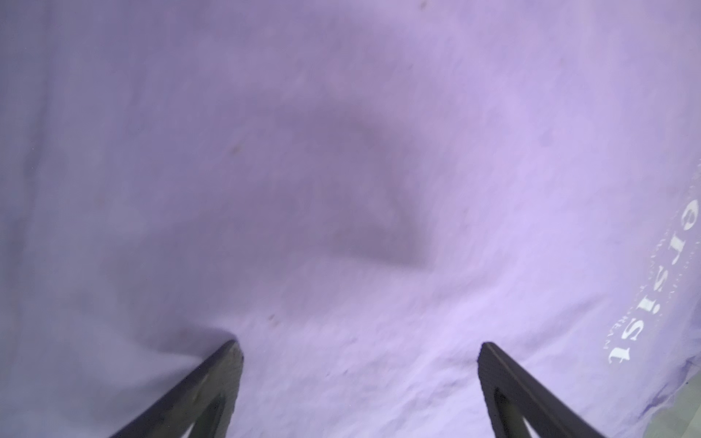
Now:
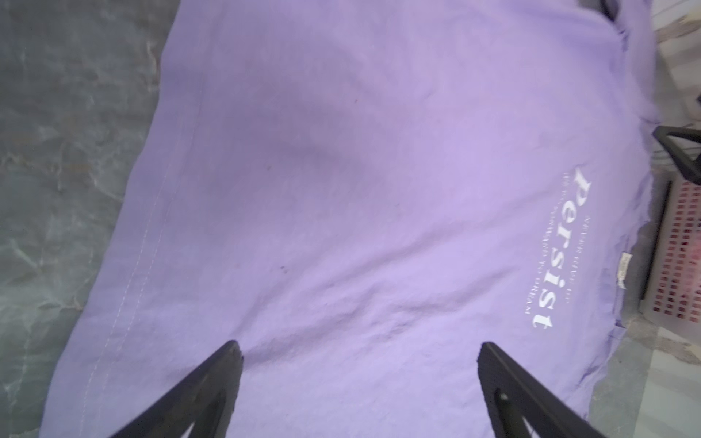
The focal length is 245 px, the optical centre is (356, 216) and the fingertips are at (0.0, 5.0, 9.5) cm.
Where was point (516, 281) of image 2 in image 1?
[603, 311]
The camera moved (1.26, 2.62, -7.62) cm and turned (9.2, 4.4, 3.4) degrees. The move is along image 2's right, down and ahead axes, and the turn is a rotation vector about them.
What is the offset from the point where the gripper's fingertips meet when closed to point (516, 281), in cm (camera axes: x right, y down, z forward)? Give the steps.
In image 1: (603, 311)
Lens distortion: small
With the camera's turn undone = (603, 311) rotated by (-9.2, -4.4, -3.4) degrees = (589, 336)
Parallax in x = 589 - 516 = 73 px
Pixels from centre = 589 - 356 = 233 px
Depth = (focal length · move right - pixels from centre · move ahead) / parallax = (245 · 1.26 - 233 · (-7.62)) / 73 = (308.7 - (-1775.46)) / 73 = 2084.16 / 73 = 28.6 cm
Right of the camera ≈ 18.7 cm
Down from the camera ≈ 7.2 cm
Offset = (right, down, depth) - fingertips = (18.7, 7.2, 28.6) - (0.0, 5.0, 9.5) = (18.7, 2.2, 19.1) cm
Between the fingers? no
